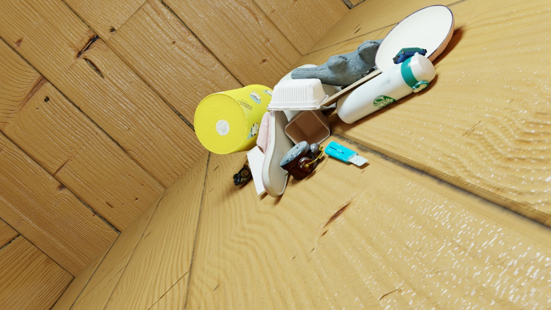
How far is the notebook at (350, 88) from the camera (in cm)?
96.8
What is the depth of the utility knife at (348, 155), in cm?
78.9
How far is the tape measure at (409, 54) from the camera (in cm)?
80.7
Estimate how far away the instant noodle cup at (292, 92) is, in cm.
102.4
